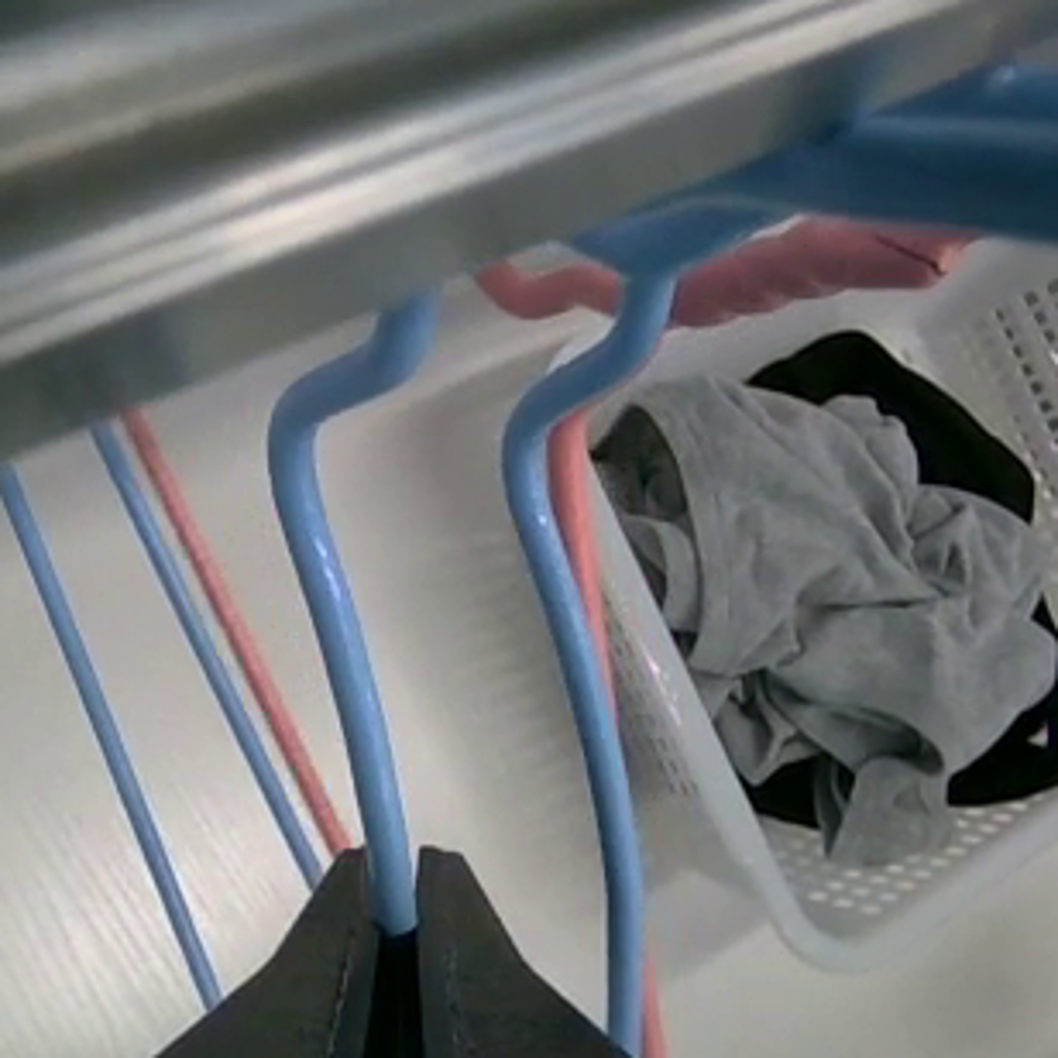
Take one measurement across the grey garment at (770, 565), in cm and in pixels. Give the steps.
Actual size ≈ 19.9 cm
Opposite edges: (605, 436), (992, 739)
Size in the image = √((992 − 605)² + (739 − 436)²) = 492 px
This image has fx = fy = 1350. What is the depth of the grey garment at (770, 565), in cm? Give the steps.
Depth = focal length × actual size / size in the image = 1350 × 19.9 / 492 = 54.6 cm
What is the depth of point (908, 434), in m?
0.601
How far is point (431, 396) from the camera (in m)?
0.594
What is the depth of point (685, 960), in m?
0.600
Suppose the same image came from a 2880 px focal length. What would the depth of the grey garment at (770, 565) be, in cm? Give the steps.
Depth = focal length × actual size / size in the image = 2880 × 19.9 / 492 = 116.5 cm
